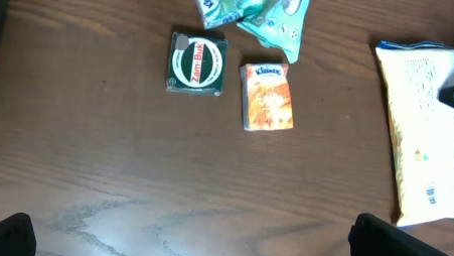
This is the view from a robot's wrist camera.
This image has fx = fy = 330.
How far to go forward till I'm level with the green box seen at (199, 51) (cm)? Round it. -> Approximately 29 centimetres
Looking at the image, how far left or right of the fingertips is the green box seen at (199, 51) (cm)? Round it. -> Right by 1 centimetre
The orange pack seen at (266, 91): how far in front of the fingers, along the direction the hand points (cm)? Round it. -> Approximately 26 centimetres
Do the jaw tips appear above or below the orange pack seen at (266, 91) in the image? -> Below
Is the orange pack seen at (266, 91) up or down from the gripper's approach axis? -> Down
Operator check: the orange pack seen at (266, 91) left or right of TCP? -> Right
